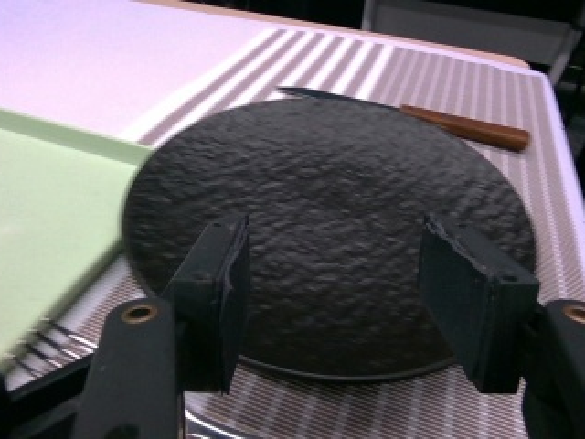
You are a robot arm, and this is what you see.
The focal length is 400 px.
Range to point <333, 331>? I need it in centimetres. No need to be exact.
16 cm.

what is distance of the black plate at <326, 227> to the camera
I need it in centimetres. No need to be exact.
Its depth is about 21 cm.

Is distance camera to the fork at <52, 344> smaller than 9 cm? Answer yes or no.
No

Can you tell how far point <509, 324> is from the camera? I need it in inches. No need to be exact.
It's 3 in away.

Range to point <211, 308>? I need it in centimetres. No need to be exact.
Estimated at 7 cm.

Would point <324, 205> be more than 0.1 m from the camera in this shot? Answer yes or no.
Yes

